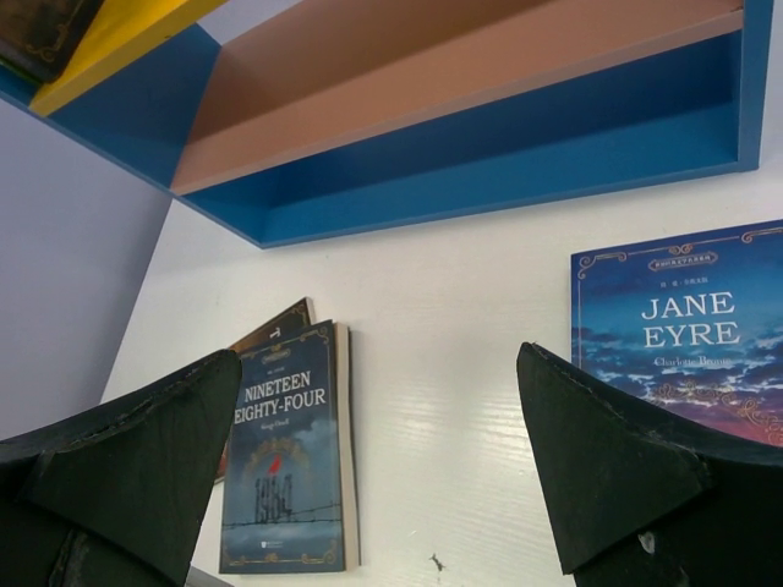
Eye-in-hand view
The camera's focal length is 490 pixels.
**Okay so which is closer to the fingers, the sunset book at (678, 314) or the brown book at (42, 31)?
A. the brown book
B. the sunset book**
B

